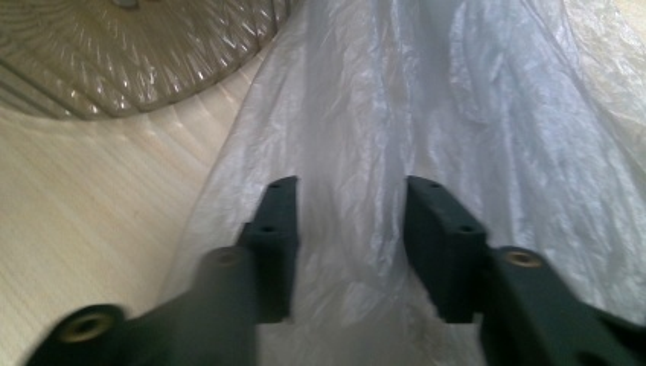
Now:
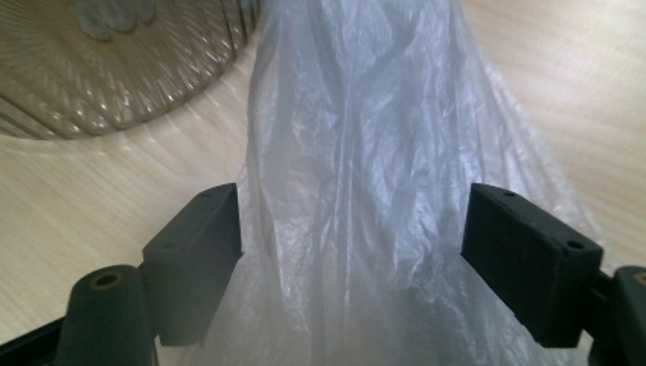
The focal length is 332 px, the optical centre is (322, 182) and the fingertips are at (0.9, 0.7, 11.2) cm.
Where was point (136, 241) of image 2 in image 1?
[158, 241]
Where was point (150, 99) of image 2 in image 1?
[178, 77]
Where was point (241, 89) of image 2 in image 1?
[279, 68]
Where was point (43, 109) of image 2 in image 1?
[59, 86]
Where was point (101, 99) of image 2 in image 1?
[123, 76]
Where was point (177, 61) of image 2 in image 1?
[210, 33]
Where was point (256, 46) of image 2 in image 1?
[304, 18]
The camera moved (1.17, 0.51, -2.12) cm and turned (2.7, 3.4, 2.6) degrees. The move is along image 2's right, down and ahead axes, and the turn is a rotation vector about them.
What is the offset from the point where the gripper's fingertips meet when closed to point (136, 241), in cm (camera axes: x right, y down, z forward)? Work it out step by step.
Same point in image 1: (158, 241)
Lens distortion: small
Corrected for the turn = (158, 241) rotated by (-2.7, -3.4, -2.6) degrees = (134, 268)
Parallax in y = 268 − 241 = 27 px
Pixels from centre = 268 − 182 = 86 px
Depth = (focal length × move down − pixels from centre × move ahead) / parallax = (332 × 0.51 − 86 × (-2.12)) / 27 = (169.32 − (-182.32)) / 27 = 351.64 / 27 = 13.0 cm
Right of the camera = (x − centre x) × depth / focal length = (136 − 322) × 13.0 / 332 = -7.3 cm
Down from the camera = (y − centre y) × depth / focal length = (241 − 182) × 13.0 / 332 = 2.3 cm
From the fingertips = (right, down, depth) − fingertips = (-7.3, 2.3, 13.0) − (0.9, 0.7, 11.2) = (-8.2, 1.6, 1.8) cm
Between the fingers? no
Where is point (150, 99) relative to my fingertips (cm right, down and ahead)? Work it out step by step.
Same point in image 1: (178, 77)
Lens distortion: small
Corrected for the turn = (178, 77) rotated by (-2.7, -3.4, -2.6) degrees = (152, 98)
Parallax in x = 152 − 150 = 2 px, too small to triangulate
Depth by eye ≈ 15.0 cm
Right of the camera = (x − centre x) × depth / focal length = (150 − 322) × 15.0 / 332 = -7.8 cm
Down from the camera = (y − centre y) × depth / focal length = (99 − 182) × 15.0 / 332 = -3.8 cm
From the fingertips = (right, down, depth) − fingertips = (-7.8, -3.8, 15.0) − (0.9, 0.7, 11.2) = (-8.7, -4.5, 3.8) cm
Between the fingers? no
